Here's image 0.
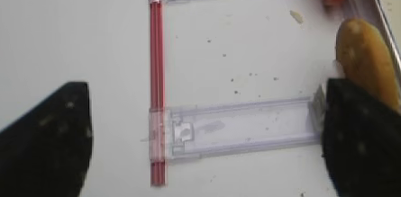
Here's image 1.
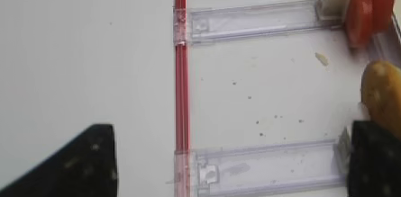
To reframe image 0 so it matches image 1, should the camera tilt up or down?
Up
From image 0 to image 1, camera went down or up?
Up
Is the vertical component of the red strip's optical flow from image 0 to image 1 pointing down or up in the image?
Down
